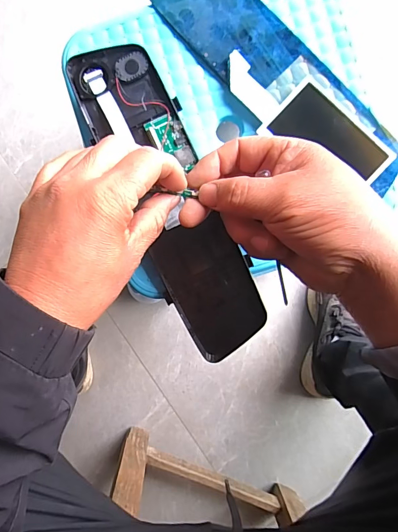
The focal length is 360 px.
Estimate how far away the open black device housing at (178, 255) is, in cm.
32.0
